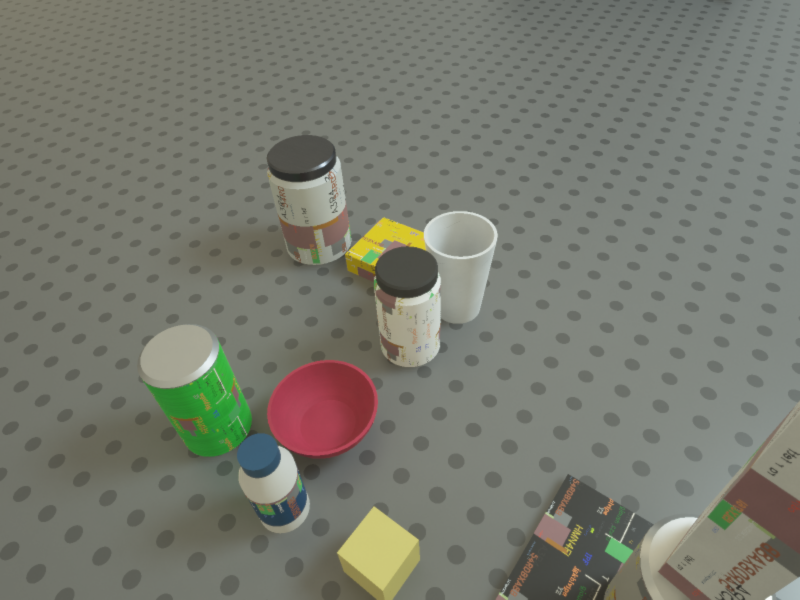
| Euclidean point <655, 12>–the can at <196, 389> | 1242 millimetres |
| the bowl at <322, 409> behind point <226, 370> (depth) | 73 millimetres |
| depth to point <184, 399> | 449 millimetres |
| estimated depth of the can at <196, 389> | 447 millimetres |
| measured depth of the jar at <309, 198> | 617 millimetres |
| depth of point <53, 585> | 451 millimetres |
